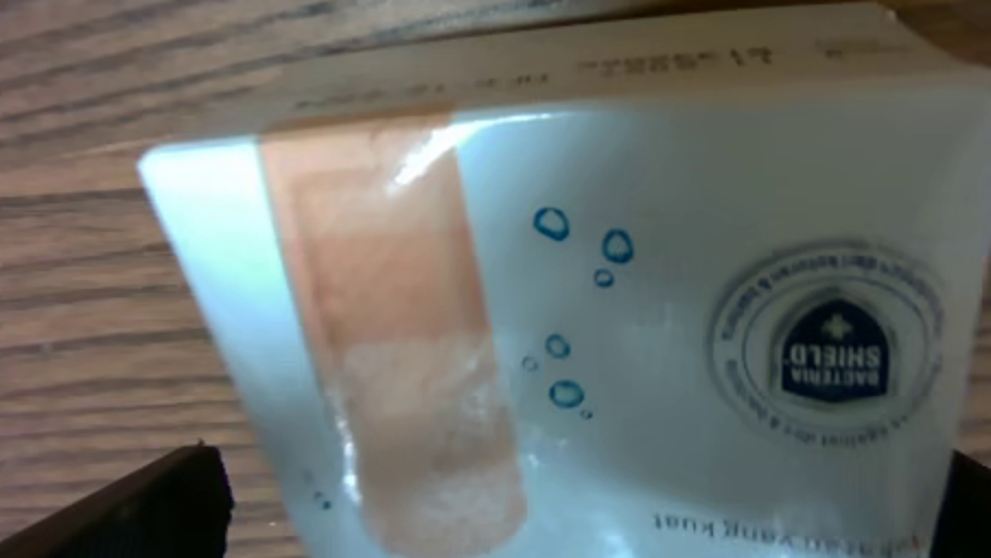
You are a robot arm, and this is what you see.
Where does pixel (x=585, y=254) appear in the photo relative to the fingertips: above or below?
above

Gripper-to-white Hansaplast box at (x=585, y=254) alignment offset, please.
0.3 cm to the right, 4.1 cm up

